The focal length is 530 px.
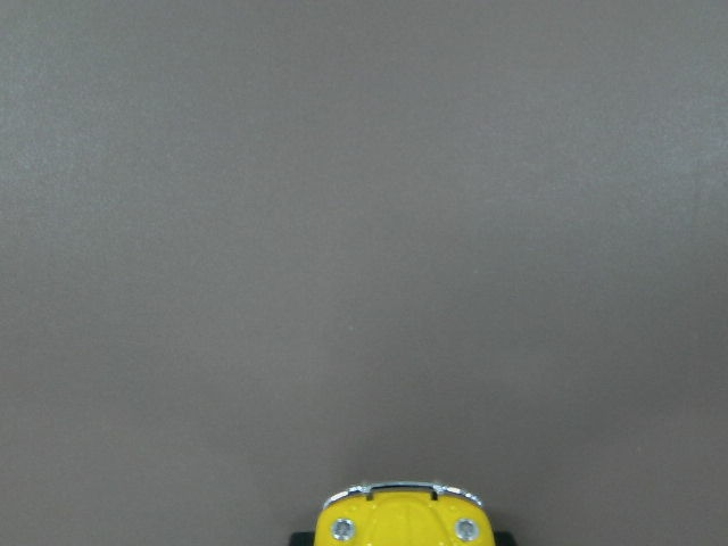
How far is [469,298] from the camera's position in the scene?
0.186 metres

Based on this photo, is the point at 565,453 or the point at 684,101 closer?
the point at 565,453

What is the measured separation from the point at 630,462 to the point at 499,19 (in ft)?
0.549

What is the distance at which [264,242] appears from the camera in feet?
0.604

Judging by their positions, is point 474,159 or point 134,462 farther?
point 474,159

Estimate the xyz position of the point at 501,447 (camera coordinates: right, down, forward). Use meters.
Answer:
(0.046, 0.058, 0.178)

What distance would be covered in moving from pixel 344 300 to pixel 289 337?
2.2 centimetres

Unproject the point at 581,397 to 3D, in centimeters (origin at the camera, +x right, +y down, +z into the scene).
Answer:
(7.5, 4.2, 18.2)

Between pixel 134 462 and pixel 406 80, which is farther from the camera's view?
pixel 406 80

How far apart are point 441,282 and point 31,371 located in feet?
0.461

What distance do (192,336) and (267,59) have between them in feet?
0.337

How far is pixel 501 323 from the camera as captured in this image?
0.185 metres

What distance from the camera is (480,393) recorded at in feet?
0.592

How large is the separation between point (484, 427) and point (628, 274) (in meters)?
0.076

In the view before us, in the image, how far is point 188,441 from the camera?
0.173 meters

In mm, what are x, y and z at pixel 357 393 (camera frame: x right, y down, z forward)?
(-2, 40, 179)

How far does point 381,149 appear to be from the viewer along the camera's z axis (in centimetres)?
19.1

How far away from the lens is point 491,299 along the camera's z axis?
7.34 inches

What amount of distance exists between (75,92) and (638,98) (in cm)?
20.7

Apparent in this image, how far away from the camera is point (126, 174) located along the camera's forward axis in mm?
184

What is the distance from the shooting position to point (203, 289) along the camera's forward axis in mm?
181
